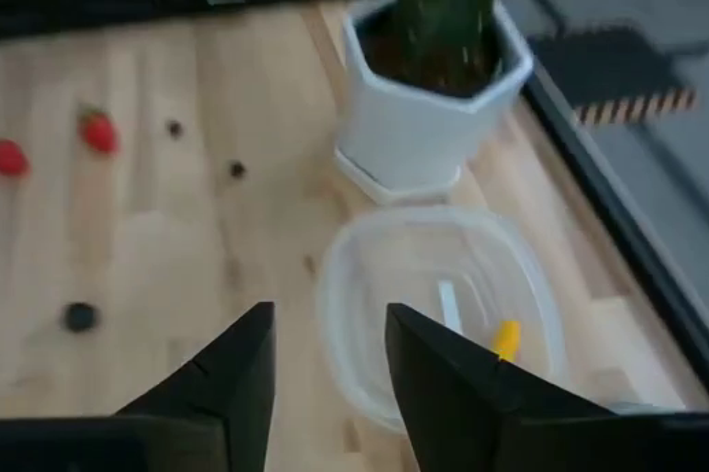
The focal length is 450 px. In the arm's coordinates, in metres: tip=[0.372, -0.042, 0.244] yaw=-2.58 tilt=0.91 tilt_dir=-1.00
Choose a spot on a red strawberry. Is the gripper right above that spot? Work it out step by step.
Red strawberry: pixel (99, 136)
Where the gripper would land: (316, 453)
Offset right in the picture ≈ -0.209 m
Offset up in the picture ≈ 0.282 m
Picture right, in the arm's axes = (cos(yaw), sin(yaw)) = (cos(-2.58), sin(-2.58)) = (-0.846, -0.533)
Picture up, in the arm's axes = (-sin(yaw), cos(yaw)) = (0.533, -0.846)
Move = offset right × picture right + offset up × picture up = -0.209 × (-0.846, -0.533) + 0.282 × (0.533, -0.846) = (0.327, -0.127) m
Target = tip + move = (0.372, -0.042) + (0.327, -0.127) = (0.699, -0.169) m
Length of the move = √(0.327² + (-0.127)²) = 0.351 m
Lined up (within 0.02 m)? 0.351 ≥ 0.02, so no
